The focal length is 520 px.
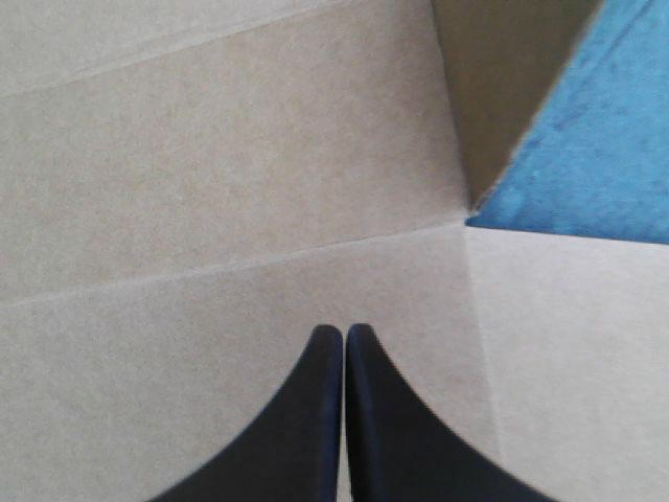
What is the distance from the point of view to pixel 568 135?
19.1 centimetres

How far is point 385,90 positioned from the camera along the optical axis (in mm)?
192

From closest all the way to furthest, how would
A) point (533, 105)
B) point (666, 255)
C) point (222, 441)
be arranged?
point (533, 105) → point (666, 255) → point (222, 441)

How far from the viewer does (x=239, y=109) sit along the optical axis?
206 mm

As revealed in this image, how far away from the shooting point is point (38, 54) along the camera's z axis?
0.228 metres

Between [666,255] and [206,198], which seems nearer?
[666,255]

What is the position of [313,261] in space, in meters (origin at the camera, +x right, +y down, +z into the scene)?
(-0.007, 0.013, 0.186)

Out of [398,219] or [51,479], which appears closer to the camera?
[398,219]

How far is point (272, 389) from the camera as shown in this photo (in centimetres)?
19.1

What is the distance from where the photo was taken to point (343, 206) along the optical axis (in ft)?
0.613

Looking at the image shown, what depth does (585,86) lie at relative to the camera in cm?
18.9

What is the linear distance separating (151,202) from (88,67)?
0.069 m

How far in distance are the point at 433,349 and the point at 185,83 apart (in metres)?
0.143

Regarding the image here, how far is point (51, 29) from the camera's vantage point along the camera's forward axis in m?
0.227

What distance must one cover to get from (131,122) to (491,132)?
0.147 metres

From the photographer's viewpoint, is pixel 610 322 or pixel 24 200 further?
pixel 24 200

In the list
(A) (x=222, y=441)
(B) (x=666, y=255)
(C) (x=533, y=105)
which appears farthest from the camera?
(A) (x=222, y=441)

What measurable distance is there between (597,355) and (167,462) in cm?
16.0

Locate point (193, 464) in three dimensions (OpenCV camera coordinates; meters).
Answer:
(-0.053, 0.091, 0.198)

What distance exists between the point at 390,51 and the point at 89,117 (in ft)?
0.420

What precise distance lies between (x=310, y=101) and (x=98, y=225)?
0.322 ft

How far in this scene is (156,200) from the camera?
0.205 metres

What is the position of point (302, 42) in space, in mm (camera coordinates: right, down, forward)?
(-12, -73, 204)
